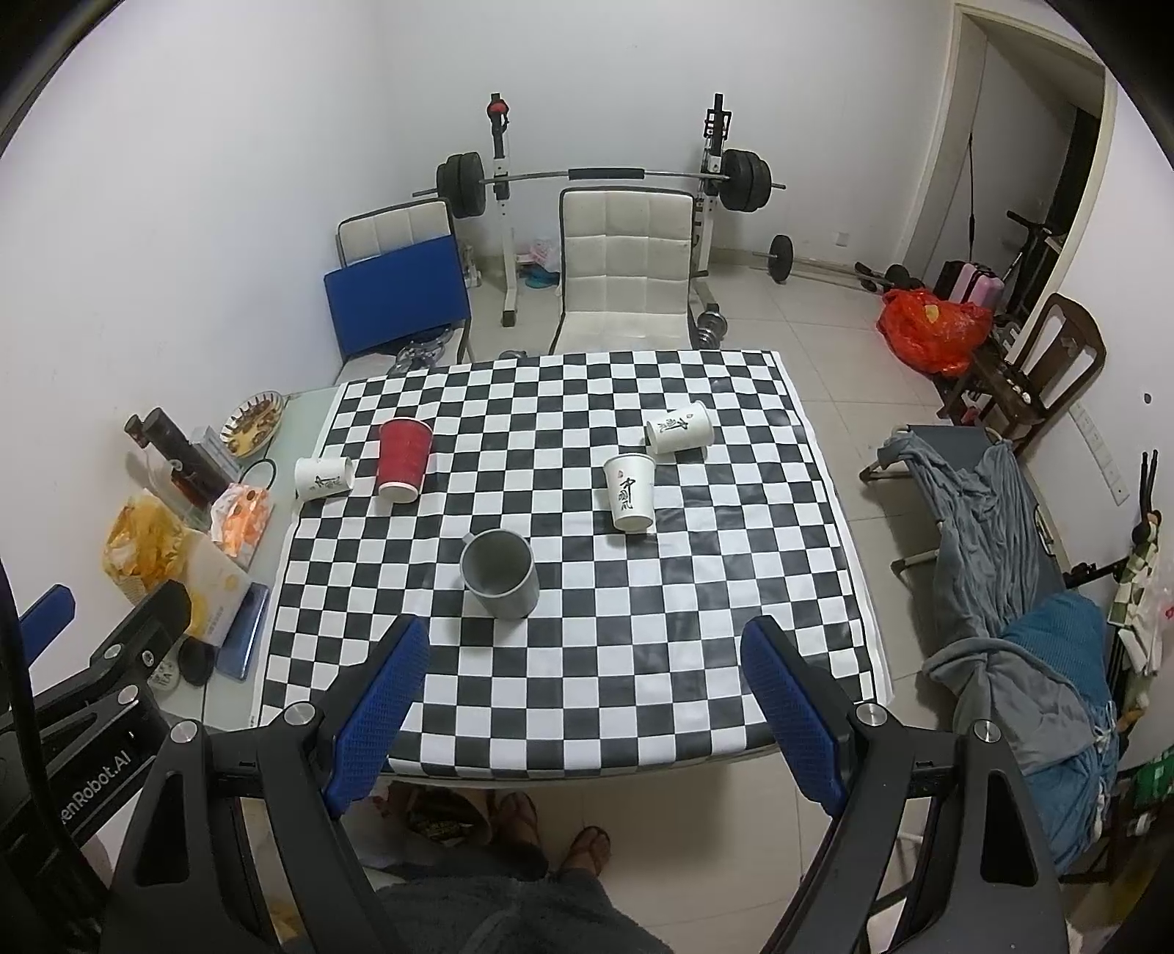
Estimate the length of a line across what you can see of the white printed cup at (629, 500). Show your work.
True span ≈ 10.8 cm
Edges: (629, 453), (629, 533)
Apparent span = 533 − 453 = 80 px
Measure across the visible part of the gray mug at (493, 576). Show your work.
True span ≈ 8.9 cm
Edges: (465, 584), (536, 566)
Apparent span = √((536 − 465)² + (584 − 566)²) = 73 px
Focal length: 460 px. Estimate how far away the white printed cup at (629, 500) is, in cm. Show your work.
Distance = focal length × true span / apparent span = 460 × 10.8 / 80 = 62.1 cm
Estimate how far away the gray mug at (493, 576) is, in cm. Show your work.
Distance = focal length × true span / apparent span = 460 × 8.9 / 73 = 56.1 cm
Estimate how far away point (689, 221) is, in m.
1.141
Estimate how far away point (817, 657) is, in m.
0.523
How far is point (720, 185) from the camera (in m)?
1.698
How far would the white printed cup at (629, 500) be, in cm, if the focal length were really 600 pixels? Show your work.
Distance = focal length × true span / apparent span = 600 × 10.8 / 80 = 81.0 cm
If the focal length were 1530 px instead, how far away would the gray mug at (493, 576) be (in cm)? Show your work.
Distance = focal length × true span / apparent span = 1530 × 8.9 / 73 = 186.5 cm
